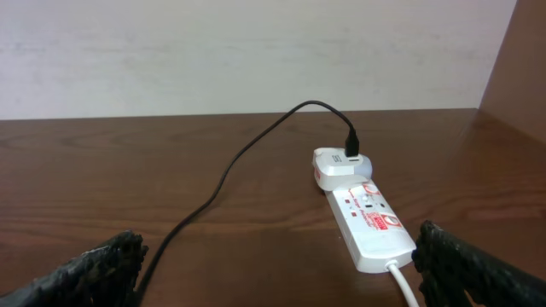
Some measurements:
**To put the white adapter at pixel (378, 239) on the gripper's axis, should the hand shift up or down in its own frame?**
down

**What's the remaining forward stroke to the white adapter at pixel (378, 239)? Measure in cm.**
14.9cm

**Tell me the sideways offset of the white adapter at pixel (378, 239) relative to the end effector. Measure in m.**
right by 0.109m

